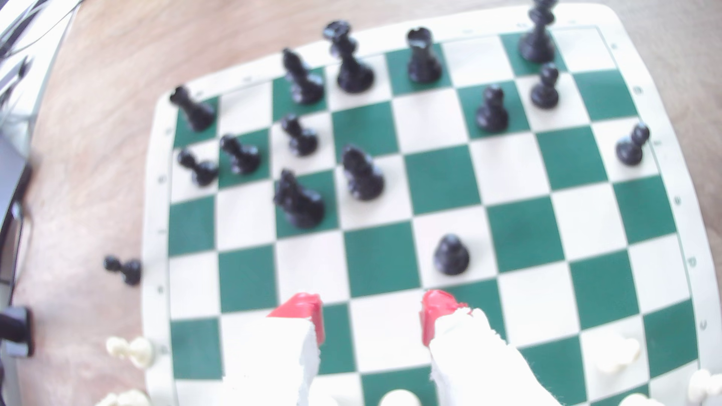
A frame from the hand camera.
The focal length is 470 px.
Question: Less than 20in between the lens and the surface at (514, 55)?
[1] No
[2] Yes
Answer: 2

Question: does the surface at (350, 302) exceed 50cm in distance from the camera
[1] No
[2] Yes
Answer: 1

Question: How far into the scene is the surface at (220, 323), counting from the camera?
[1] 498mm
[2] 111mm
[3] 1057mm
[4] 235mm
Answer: 4

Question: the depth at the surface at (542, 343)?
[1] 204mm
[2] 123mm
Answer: 1

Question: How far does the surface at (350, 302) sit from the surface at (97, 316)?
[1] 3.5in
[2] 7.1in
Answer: 2

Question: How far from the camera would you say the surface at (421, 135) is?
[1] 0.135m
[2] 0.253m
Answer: 2

